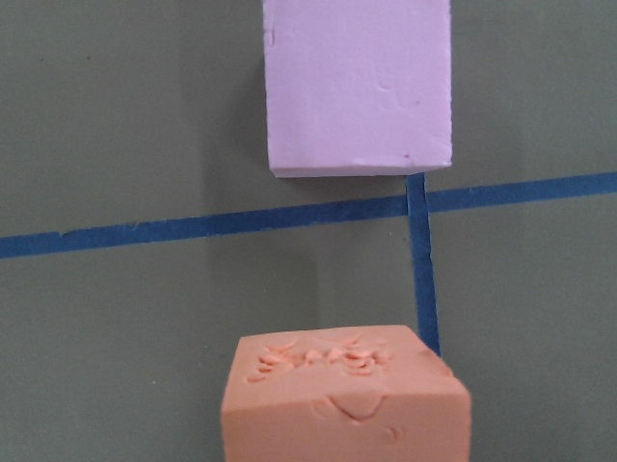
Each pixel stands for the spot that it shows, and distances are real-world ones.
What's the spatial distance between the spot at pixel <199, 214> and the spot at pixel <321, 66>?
9.3 centimeters.

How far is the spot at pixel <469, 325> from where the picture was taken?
21.7 centimeters.

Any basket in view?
No.

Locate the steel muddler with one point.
Not in the image.

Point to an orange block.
<346, 397>

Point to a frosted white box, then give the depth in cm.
Not in view.

